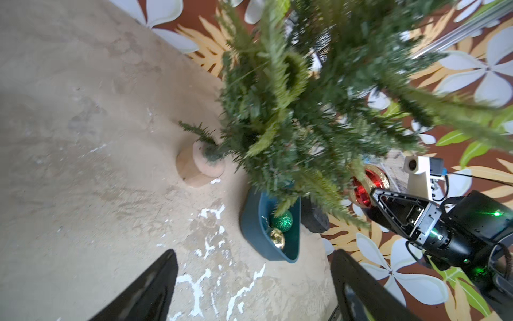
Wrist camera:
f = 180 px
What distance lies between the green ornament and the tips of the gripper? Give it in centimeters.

around 38.6 centimeters

